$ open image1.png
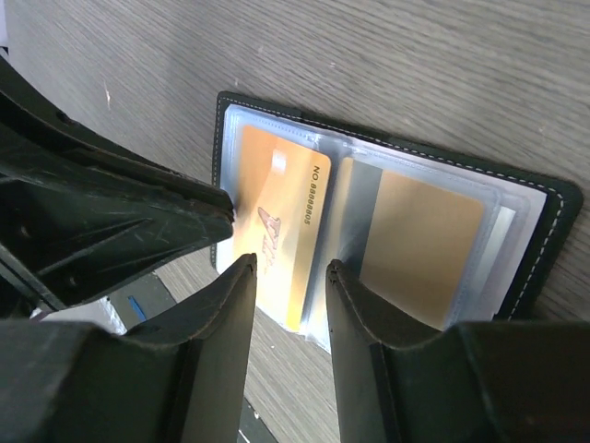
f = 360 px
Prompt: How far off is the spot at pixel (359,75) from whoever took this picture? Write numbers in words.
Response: Thirteen centimetres

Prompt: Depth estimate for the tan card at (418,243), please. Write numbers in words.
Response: Twelve centimetres

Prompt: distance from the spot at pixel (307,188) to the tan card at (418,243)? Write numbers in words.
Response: Five centimetres

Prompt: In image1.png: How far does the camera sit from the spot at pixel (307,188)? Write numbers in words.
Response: Fifteen centimetres

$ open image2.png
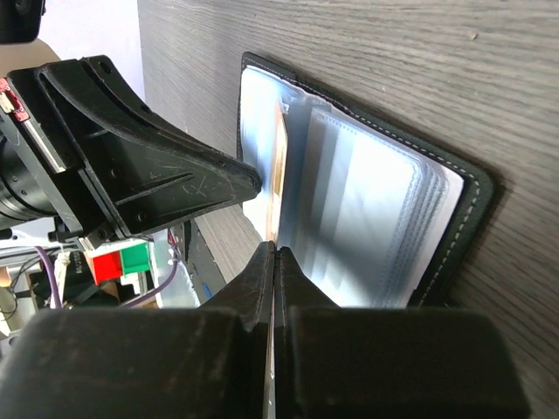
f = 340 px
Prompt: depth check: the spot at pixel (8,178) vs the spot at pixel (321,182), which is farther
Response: The spot at pixel (8,178)

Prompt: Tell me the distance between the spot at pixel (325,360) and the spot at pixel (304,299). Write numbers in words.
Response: Five centimetres

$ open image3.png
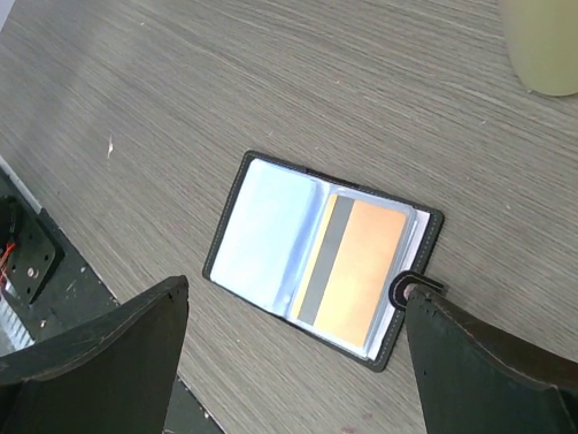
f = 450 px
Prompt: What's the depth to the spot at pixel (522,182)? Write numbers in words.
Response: Twenty-five centimetres

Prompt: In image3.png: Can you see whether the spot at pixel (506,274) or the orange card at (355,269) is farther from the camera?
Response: The orange card at (355,269)

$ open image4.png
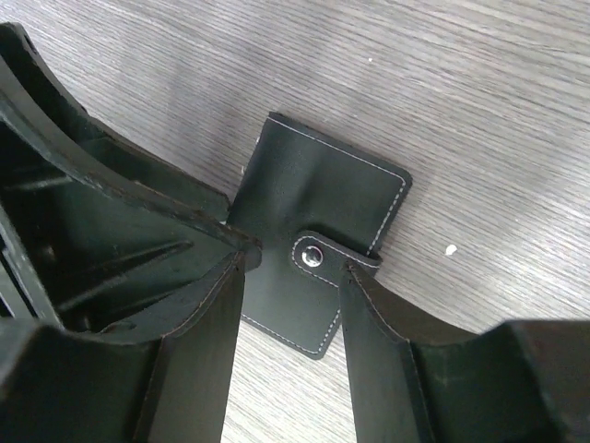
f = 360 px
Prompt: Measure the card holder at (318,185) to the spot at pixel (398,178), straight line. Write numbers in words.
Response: Four centimetres

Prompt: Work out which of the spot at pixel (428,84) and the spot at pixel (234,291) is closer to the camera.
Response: The spot at pixel (234,291)

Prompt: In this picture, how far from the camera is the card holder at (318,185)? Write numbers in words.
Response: Eighteen centimetres

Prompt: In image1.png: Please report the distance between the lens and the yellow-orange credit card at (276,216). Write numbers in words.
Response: Sixteen centimetres

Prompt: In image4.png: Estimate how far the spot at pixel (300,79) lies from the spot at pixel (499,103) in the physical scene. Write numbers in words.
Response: Nine centimetres

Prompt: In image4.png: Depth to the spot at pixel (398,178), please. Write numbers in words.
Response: Seventeen centimetres

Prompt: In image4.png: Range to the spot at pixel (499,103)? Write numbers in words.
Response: Fifteen centimetres

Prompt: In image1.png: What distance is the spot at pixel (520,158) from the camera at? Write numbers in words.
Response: Ten centimetres

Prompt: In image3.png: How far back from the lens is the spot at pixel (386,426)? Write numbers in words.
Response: Twenty-six centimetres

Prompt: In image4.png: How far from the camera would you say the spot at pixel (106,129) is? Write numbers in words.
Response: Sixteen centimetres

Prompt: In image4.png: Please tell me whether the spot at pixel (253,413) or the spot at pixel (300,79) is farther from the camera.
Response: The spot at pixel (253,413)

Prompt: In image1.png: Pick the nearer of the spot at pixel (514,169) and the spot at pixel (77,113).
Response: The spot at pixel (514,169)

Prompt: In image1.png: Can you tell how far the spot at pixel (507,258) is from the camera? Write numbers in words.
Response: Eleven centimetres

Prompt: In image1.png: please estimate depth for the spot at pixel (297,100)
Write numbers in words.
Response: Sixteen centimetres

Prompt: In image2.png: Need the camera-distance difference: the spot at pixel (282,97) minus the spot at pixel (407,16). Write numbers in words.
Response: Five centimetres

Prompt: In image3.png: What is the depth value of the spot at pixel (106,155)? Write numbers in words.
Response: Forty-four centimetres

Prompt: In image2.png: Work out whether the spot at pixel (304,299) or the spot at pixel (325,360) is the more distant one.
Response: The spot at pixel (304,299)

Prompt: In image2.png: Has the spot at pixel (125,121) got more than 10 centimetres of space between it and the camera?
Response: Yes

